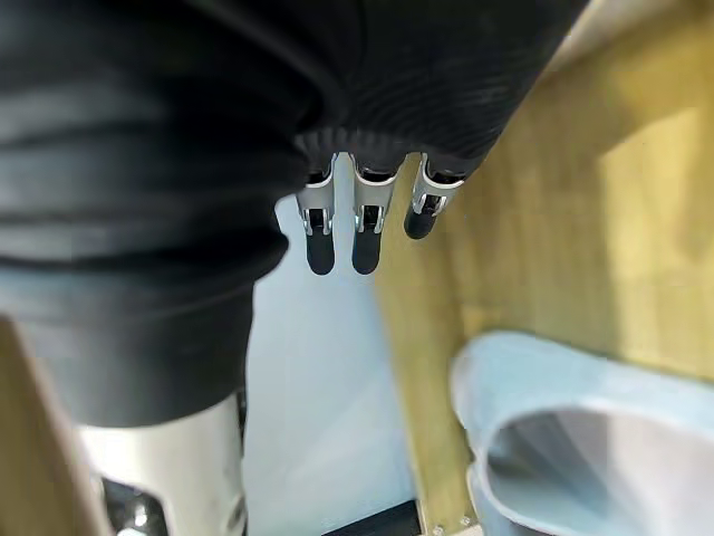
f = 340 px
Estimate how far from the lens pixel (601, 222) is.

approximately 160 mm

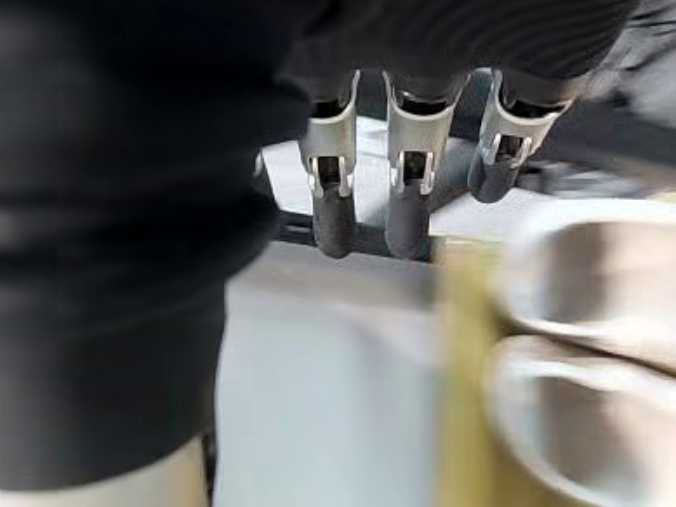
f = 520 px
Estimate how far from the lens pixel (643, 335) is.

approximately 294 mm

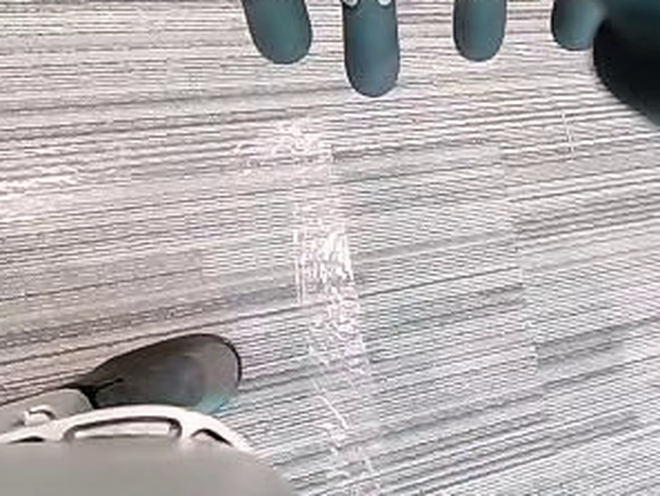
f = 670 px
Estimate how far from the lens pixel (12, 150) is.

approximately 530 mm

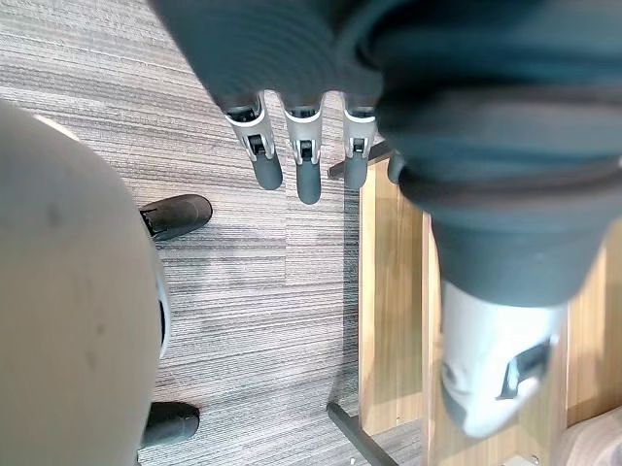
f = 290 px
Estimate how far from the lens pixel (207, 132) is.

approximately 514 mm

